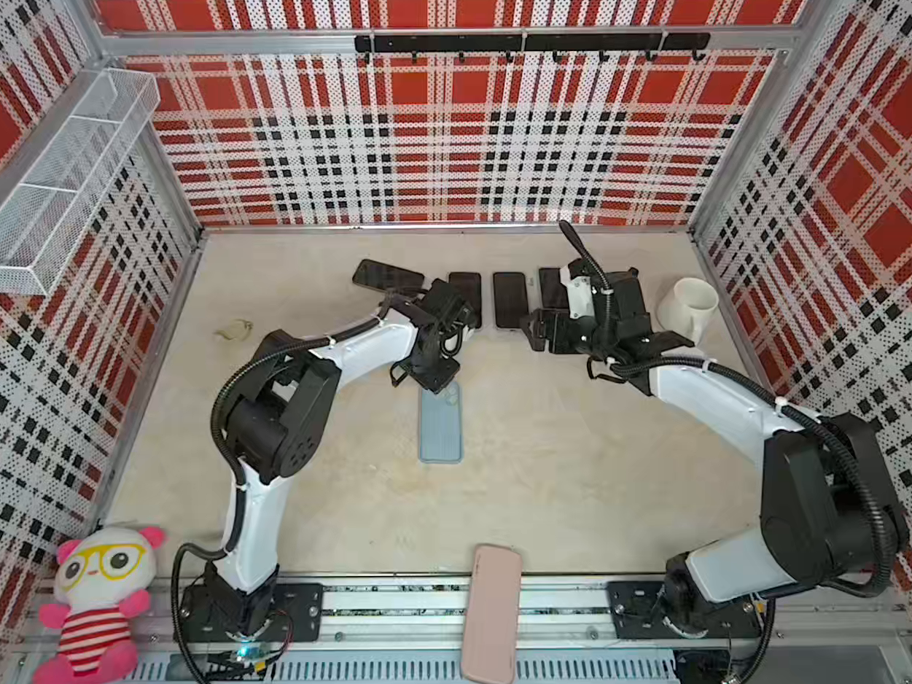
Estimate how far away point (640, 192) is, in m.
1.22
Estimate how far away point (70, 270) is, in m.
0.86
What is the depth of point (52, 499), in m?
0.81
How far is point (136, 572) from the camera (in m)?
0.73
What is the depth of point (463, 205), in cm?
126.8
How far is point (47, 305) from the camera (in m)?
0.80
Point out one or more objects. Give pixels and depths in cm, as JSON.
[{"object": "small beige tape ring", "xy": [240, 328], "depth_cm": 104.5}, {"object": "pink phone case", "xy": [495, 584], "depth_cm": 75.9}, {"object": "aluminium front rail", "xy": [377, 628], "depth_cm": 74.0}, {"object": "white wire mesh basket", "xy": [47, 215], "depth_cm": 72.8}, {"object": "pink plush toy", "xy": [106, 574], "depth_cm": 71.7}]
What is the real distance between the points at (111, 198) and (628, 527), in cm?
104.2
